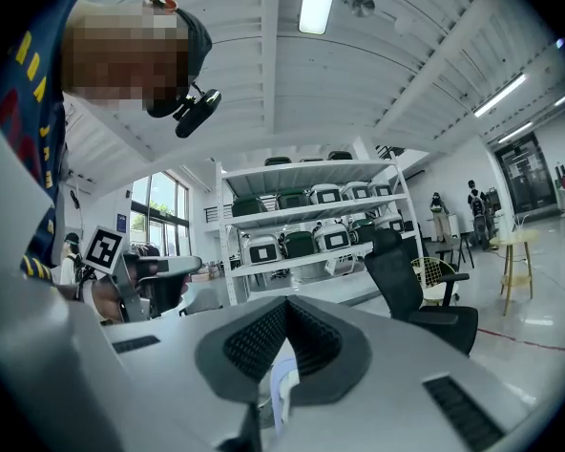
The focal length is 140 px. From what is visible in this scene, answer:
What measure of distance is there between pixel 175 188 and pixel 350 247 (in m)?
6.936

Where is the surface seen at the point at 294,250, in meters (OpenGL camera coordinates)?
(0.109, -0.228, -1.306)

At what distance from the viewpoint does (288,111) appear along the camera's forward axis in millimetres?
1649

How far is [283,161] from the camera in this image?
1437 mm

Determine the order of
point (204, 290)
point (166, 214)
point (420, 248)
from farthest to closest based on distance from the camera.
point (166, 214) > point (204, 290) > point (420, 248)

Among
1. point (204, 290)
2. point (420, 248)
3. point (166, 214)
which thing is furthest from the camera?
point (166, 214)

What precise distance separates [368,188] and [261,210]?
47.25 inches

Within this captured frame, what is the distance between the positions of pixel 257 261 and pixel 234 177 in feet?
2.568

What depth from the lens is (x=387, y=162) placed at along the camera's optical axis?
4.379 feet

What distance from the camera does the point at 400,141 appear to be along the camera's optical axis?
2056 mm

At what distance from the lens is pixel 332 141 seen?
2067 mm

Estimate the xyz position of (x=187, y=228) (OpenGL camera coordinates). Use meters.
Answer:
(-4.337, -0.125, -5.961)

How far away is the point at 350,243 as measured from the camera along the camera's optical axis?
4.548ft

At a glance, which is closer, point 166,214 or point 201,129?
point 201,129

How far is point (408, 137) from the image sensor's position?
2.038 meters

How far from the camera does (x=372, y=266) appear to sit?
32.02 inches

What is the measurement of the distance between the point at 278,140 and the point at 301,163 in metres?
1.029

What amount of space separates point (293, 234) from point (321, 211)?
1.221 ft

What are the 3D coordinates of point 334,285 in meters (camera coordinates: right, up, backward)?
(0.553, -0.634, -1.422)

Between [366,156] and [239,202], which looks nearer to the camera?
[239,202]

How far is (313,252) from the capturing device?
4.351 ft

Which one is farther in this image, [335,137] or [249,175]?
[335,137]

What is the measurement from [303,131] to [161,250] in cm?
603.5
